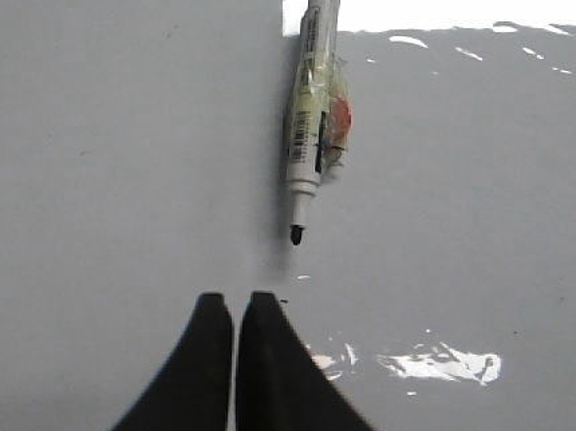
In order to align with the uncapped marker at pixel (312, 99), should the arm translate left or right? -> Right!
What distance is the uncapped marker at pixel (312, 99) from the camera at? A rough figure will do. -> 0.29 m.
